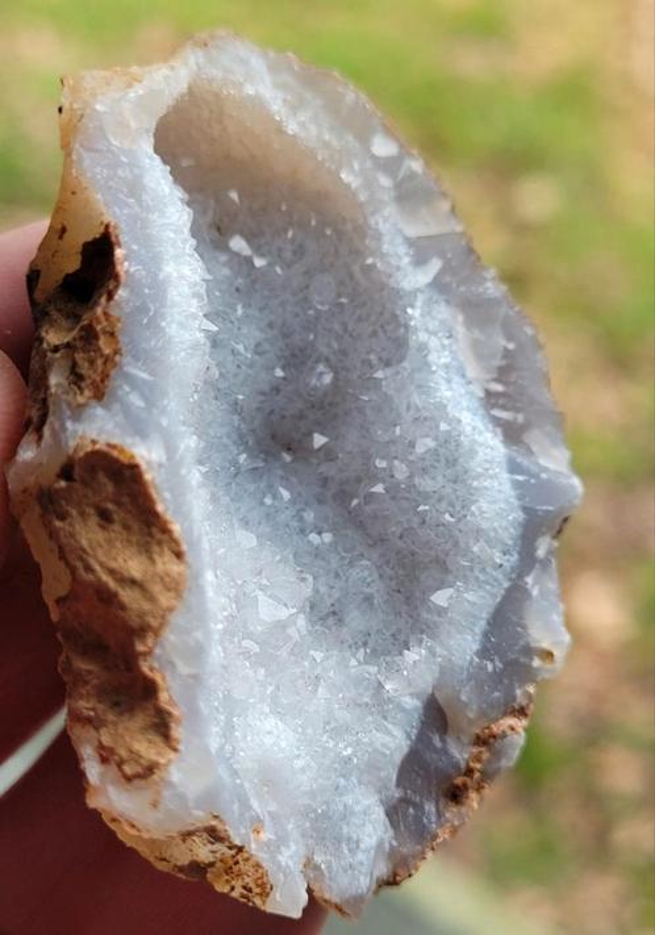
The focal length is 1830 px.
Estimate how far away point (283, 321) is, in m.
0.162
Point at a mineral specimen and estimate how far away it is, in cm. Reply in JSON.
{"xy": [279, 481], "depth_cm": 16.2}
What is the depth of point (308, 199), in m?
0.162
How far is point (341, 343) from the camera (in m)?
0.164
